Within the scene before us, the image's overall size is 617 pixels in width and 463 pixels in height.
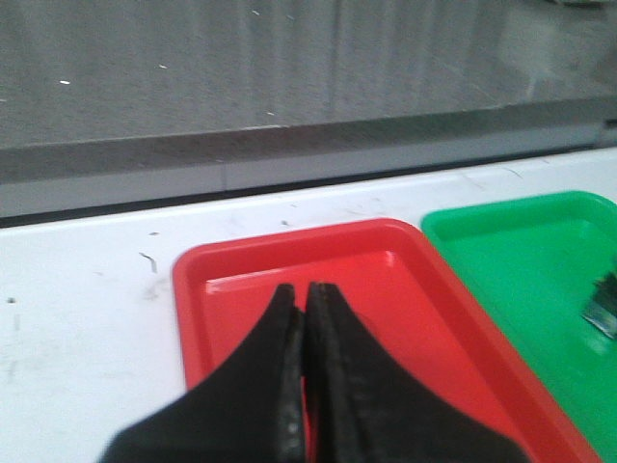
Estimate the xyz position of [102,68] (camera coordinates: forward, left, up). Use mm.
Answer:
(634, 275, 189)

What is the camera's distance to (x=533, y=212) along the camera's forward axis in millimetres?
566

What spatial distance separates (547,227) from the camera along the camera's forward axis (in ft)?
1.89

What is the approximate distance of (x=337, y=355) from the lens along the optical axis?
0.08 m

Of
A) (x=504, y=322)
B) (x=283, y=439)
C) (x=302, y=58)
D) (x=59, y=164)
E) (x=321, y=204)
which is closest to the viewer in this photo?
(x=283, y=439)

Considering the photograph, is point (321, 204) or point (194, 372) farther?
point (321, 204)

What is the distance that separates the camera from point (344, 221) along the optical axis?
0.56 meters

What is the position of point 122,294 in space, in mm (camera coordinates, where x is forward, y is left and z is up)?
(452, 177, -80)

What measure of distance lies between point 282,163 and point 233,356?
1.678ft

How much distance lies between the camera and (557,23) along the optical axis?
3.186 feet

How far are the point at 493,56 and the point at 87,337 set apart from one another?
2.353 ft

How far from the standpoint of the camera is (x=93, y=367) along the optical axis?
38.7cm

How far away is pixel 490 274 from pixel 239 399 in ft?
1.57

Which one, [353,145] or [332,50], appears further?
[332,50]

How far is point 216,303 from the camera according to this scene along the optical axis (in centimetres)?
44.7

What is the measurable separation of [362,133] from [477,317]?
268mm

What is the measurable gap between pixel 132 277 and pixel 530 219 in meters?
0.45

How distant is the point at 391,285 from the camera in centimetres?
47.9

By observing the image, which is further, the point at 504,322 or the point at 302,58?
the point at 302,58

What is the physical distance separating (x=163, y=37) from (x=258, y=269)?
1.507 feet

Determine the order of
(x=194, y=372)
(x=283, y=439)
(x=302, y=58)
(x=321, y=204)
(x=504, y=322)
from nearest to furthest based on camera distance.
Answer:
(x=283, y=439)
(x=194, y=372)
(x=504, y=322)
(x=321, y=204)
(x=302, y=58)

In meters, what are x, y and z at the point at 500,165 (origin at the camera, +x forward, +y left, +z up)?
(0.695, -0.280, 0.065)

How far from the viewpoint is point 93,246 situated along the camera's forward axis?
502 mm
